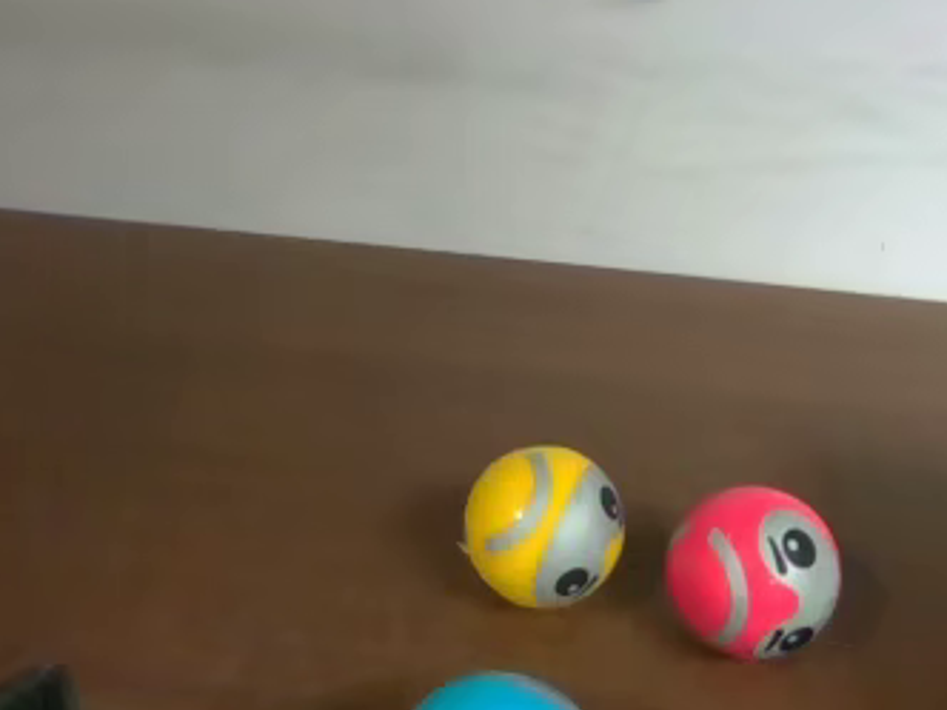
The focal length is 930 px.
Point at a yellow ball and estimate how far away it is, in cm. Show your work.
Pixel: (546, 511)
Edge pixels: (466, 527), (623, 527)
Size in the image = 623 − 466 = 157 px
Actual size ≈ 5.6 cm
Distance from the camera = focal length × actual size / size in the image = 930 × 5.6 / 157 = 33.2 cm
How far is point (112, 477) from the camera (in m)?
0.408
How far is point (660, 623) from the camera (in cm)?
34.8
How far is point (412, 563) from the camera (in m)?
0.370
